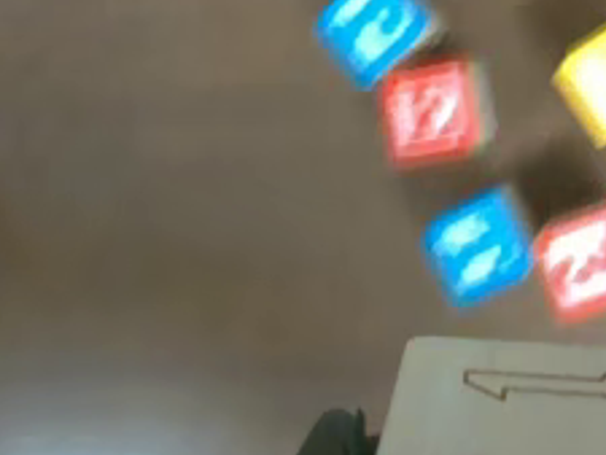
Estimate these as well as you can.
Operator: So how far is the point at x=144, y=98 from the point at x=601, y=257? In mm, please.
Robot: 201 mm
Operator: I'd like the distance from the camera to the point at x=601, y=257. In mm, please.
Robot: It's about 288 mm away.
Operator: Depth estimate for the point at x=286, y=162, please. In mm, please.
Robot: It's roughly 362 mm from the lens.
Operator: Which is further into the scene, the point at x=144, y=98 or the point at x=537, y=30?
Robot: The point at x=144, y=98 is the farther one.
